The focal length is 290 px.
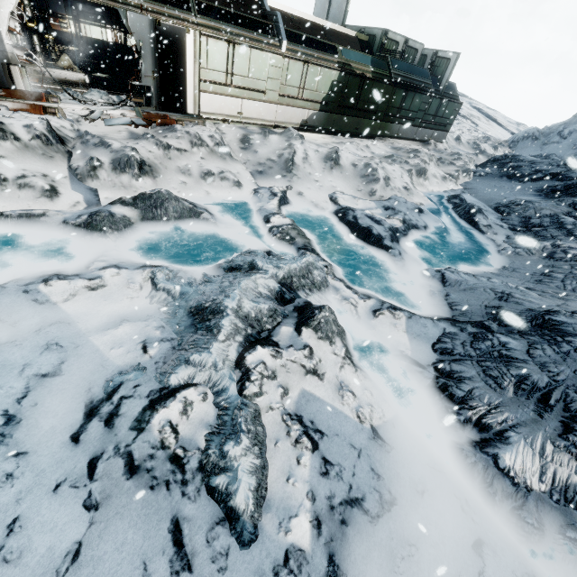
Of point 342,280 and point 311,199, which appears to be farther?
point 311,199

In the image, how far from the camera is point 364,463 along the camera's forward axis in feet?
11.6

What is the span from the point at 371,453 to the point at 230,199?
25.5 ft

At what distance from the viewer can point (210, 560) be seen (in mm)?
2545

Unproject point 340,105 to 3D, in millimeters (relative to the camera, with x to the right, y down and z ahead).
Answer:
(2721, -9581, 15141)

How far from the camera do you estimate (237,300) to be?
4.70m

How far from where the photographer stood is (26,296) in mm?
4492

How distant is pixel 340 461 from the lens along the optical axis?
3430mm

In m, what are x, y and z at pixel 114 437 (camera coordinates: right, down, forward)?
(-1.88, 1.61, 3.10)

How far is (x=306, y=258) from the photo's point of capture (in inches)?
247

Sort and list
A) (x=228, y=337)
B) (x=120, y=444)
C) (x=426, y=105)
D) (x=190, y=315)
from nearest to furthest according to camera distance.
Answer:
(x=120, y=444) < (x=228, y=337) < (x=190, y=315) < (x=426, y=105)

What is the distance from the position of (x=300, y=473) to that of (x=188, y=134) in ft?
33.0

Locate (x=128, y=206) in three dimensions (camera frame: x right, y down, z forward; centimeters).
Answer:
(-387, -200, 698)

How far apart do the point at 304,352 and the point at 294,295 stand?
1.58 m

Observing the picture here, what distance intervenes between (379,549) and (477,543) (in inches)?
48.3

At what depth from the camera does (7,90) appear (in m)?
8.62

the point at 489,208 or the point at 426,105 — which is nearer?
the point at 489,208

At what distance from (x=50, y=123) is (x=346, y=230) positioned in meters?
8.68

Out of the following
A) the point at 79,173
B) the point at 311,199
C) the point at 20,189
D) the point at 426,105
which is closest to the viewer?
the point at 20,189

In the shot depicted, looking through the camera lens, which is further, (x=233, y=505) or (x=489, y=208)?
(x=489, y=208)

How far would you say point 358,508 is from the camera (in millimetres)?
3160

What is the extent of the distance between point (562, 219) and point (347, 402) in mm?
12622

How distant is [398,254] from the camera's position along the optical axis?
818 cm
